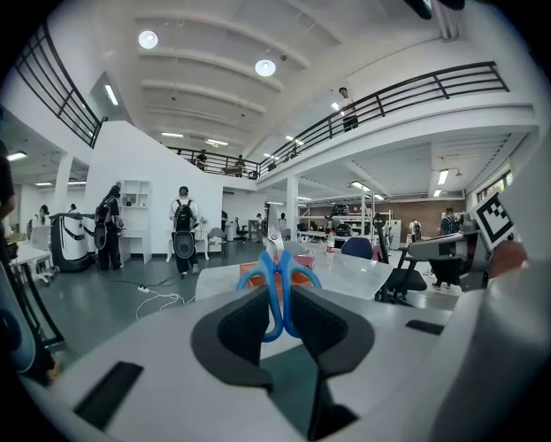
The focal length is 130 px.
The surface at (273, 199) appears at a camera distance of 6340 millimeters.
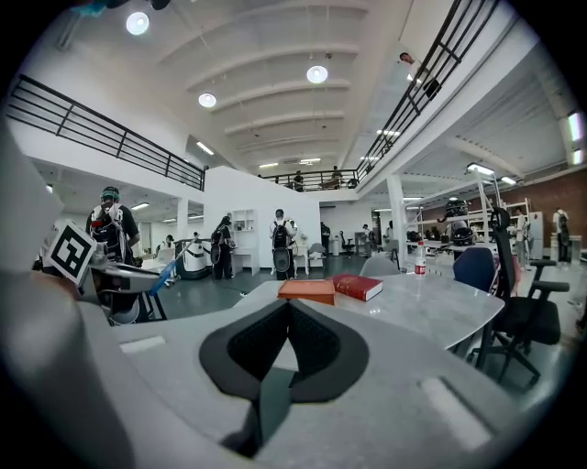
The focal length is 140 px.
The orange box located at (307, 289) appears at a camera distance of 579 millimeters.
